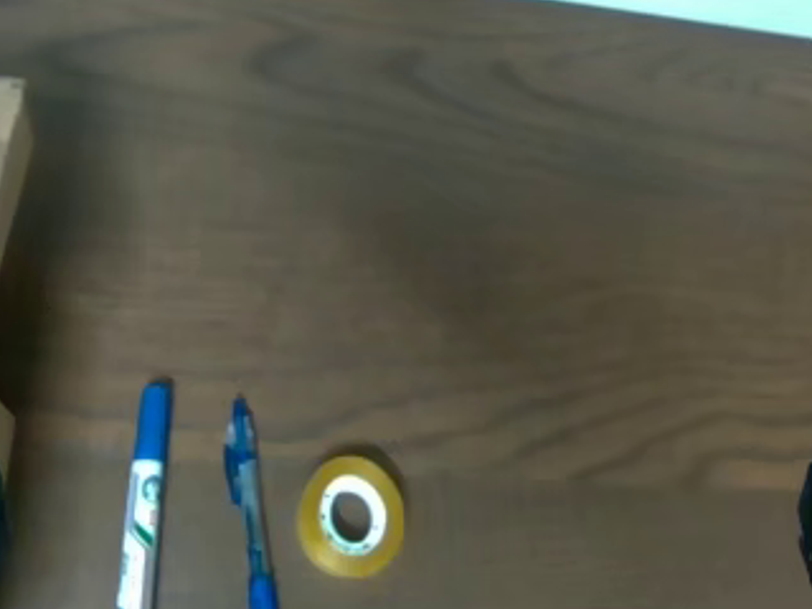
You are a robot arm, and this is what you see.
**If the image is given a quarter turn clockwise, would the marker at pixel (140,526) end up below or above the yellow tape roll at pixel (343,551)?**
above

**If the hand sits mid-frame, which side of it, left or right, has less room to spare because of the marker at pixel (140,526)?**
left

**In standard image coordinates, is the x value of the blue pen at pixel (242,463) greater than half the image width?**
no

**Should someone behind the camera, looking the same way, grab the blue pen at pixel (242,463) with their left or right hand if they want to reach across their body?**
right

